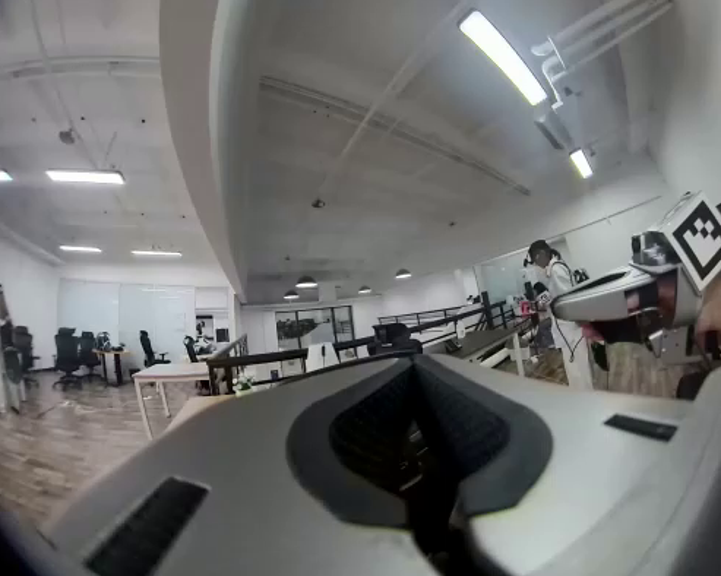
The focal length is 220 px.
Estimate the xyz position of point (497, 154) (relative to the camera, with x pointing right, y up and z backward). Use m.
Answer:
(2.084, 2.046, -2.568)

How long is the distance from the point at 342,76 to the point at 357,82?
0.152 metres

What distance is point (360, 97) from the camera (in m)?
1.689

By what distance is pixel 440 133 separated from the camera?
2216mm

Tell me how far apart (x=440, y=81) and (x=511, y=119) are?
1.204 meters

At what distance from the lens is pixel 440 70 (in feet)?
4.470

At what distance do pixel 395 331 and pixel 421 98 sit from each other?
2.323m

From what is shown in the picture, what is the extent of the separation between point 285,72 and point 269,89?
236 mm

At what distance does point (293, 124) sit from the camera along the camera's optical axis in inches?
81.75

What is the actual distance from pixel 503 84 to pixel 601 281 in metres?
2.736

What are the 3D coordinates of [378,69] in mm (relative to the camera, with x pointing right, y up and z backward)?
(68, 1932, -1392)

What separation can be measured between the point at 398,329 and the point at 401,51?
2.376m

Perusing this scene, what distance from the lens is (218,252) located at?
8.099ft

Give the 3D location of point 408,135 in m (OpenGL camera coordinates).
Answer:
(0.538, 1.866, -2.243)

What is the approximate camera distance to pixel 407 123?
2.056m

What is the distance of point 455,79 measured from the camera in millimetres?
1441

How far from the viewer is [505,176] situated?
307.7 cm

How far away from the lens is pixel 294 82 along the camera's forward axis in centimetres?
146.9
